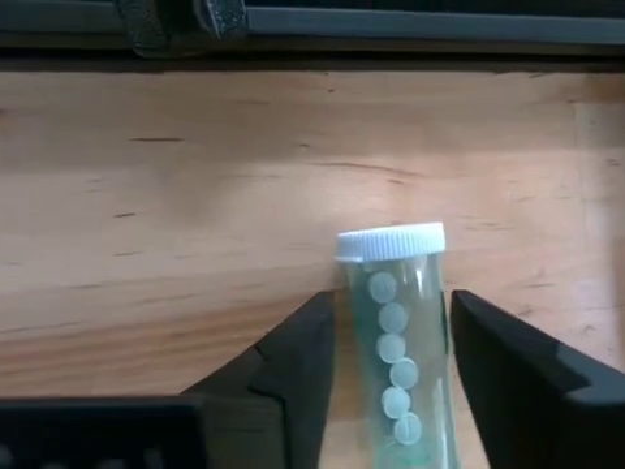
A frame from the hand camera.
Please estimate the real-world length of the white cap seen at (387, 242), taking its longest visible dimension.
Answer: 1.1 inches
